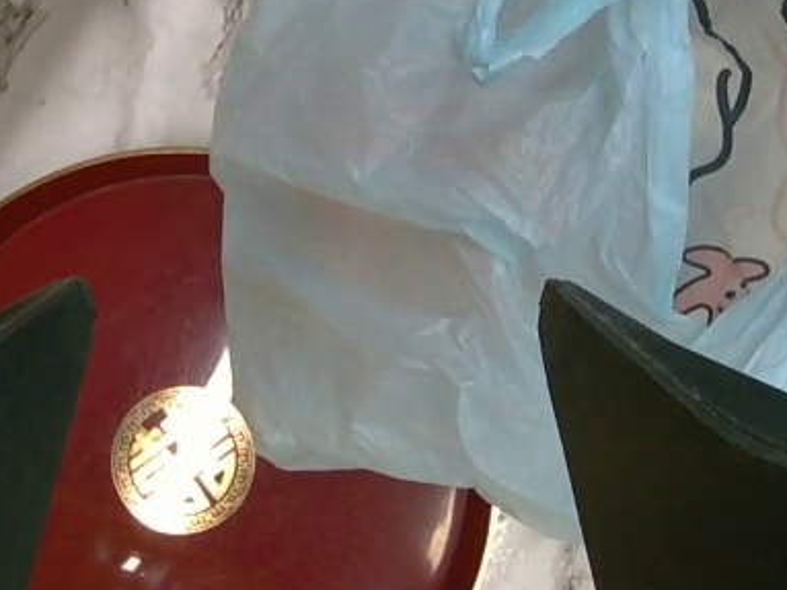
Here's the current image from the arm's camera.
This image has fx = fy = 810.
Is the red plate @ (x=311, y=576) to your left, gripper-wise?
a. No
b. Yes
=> b.
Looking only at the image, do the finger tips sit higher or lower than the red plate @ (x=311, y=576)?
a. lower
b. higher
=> b.
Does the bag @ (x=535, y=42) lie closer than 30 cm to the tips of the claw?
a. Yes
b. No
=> a.
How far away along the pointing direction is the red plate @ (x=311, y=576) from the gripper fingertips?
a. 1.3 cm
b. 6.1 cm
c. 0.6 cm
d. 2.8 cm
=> d.
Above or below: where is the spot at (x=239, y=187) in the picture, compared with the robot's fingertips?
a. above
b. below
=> a.
